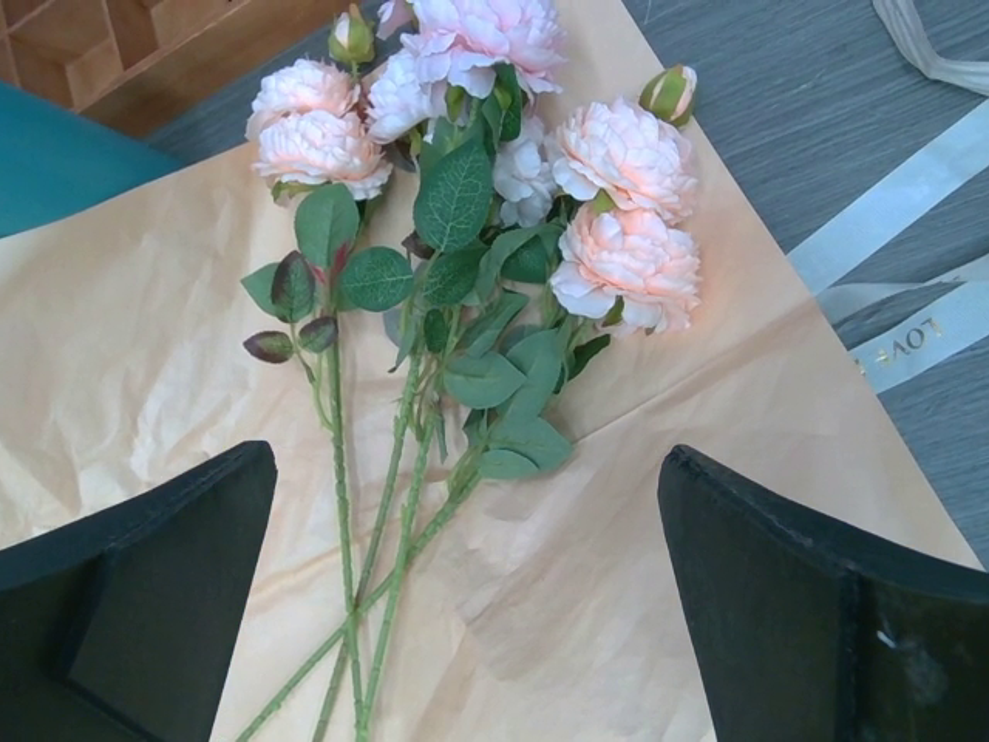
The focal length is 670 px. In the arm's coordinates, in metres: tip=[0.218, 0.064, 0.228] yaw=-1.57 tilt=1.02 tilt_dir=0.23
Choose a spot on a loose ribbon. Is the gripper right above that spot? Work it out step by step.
Loose ribbon: pixel (957, 170)
Spot straight below the gripper: (604, 456)
Gap right in the picture ≈ 0.166 m
Gap up in the picture ≈ 0.133 m
Picture right, in the arm's axes = (cos(yaw), sin(yaw)) = (cos(-1.57), sin(-1.57)) = (0.001, -1.000)
Picture up, in the arm's axes = (-sin(yaw), cos(yaw)) = (1.000, 0.001)
Move = gap right × picture right + gap up × picture up = 0.166 × (0.001, -1.000) + 0.133 × (1.000, 0.001) = (0.133, -0.166) m
Goal = tip + move = (0.218, 0.064) + (0.133, -0.166) = (0.351, -0.102) m
Distance to move = √(0.133² + (-0.166)²) = 0.213 m
Lined up (within 0.02 m)? 0.213 ≥ 0.02, so no
